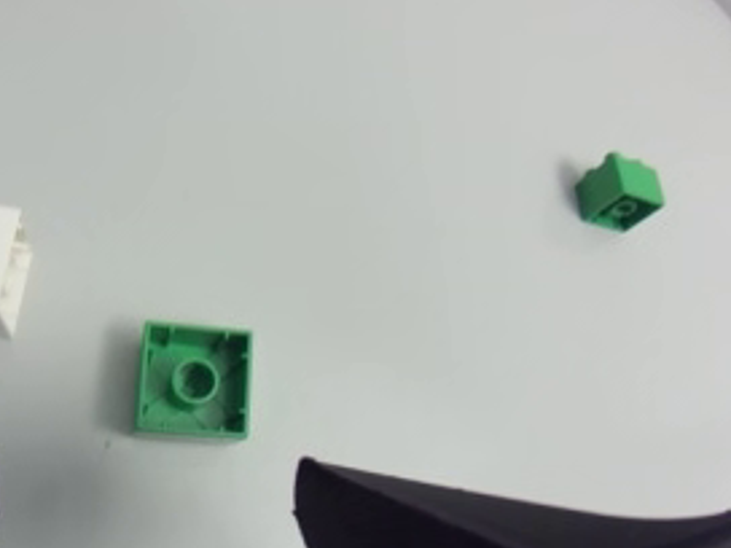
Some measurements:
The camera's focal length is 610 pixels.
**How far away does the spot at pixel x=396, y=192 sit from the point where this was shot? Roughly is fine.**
24 cm.

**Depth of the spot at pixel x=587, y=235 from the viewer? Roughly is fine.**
28 cm.

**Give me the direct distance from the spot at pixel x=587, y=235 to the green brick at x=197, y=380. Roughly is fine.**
20 cm.

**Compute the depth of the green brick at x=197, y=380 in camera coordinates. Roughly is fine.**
17 cm.

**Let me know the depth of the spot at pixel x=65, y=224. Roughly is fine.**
19 cm.

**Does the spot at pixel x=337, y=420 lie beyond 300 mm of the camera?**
No.

